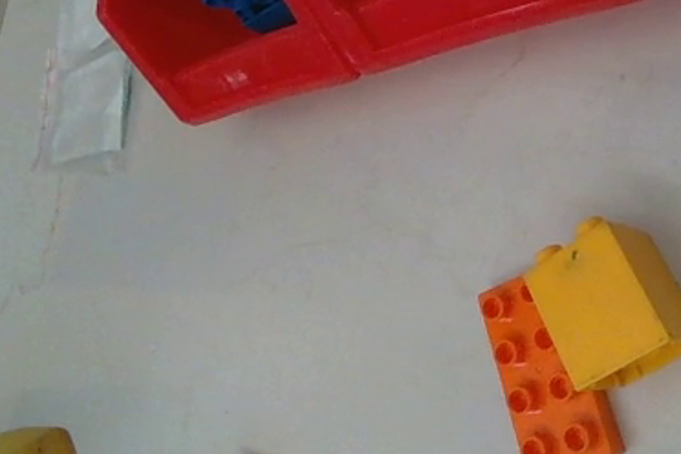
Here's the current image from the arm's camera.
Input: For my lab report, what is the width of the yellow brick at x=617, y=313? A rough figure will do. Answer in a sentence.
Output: The yellow brick at x=617, y=313 has a width of 40 millimetres.
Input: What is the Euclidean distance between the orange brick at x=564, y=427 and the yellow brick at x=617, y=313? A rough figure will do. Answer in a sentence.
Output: The real-world distance between the orange brick at x=564, y=427 and the yellow brick at x=617, y=313 is approximately 46 millimetres.
